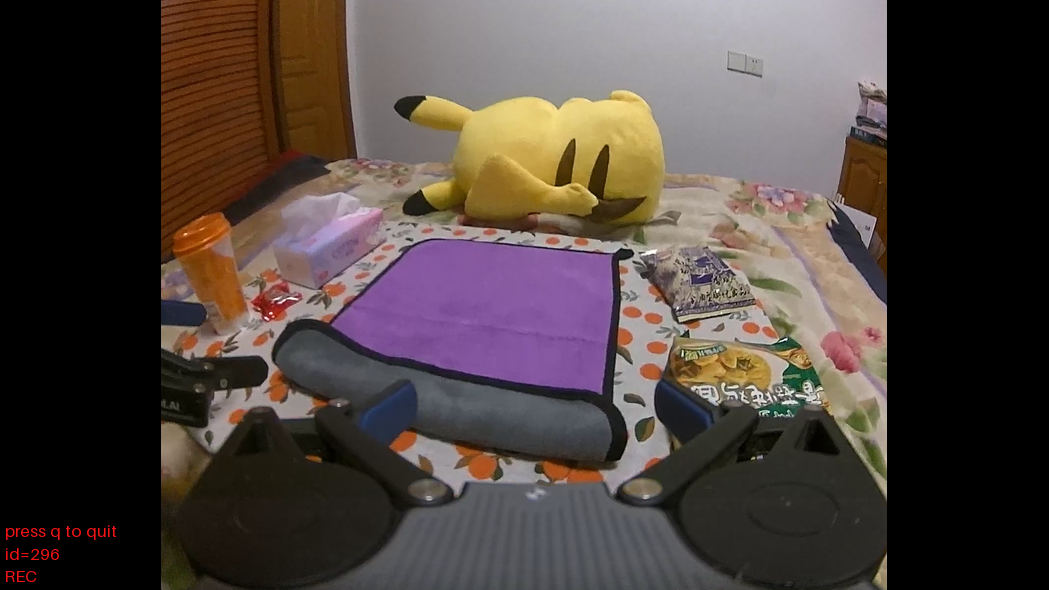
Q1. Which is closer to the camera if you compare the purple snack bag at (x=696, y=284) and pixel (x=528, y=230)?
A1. purple snack bag at (x=696, y=284)

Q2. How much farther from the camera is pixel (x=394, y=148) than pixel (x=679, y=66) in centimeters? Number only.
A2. 57.6

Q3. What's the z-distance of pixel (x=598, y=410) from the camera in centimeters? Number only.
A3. 24.5

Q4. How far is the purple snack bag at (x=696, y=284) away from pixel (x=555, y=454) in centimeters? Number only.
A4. 26.4

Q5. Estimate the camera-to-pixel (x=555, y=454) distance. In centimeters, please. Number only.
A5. 22.9

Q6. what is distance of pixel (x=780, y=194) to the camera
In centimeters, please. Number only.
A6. 76.2

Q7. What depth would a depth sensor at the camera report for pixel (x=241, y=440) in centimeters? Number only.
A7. 6.2

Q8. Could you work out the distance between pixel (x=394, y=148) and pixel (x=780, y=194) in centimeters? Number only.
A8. 184.6

